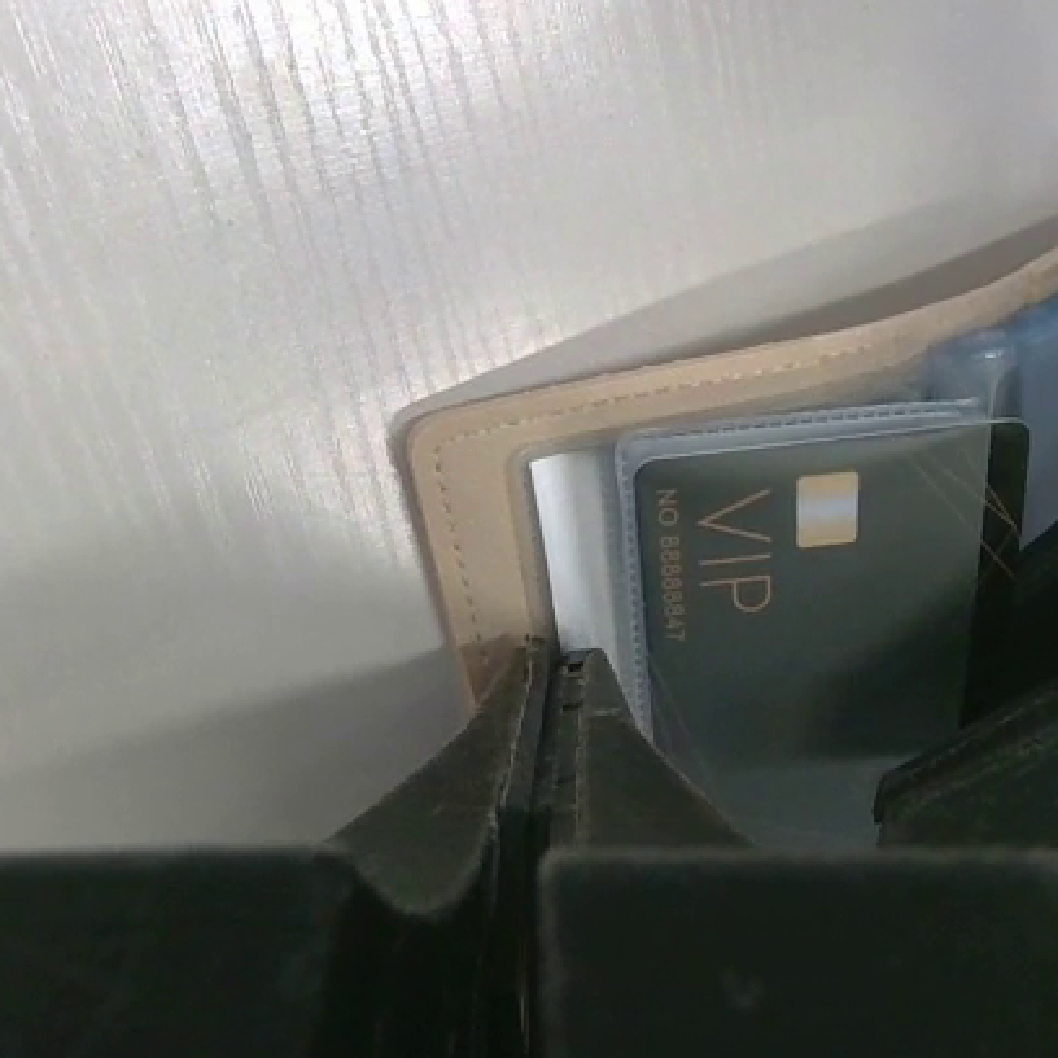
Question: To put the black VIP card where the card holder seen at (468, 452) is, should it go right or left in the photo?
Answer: left

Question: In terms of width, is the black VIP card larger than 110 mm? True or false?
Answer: false

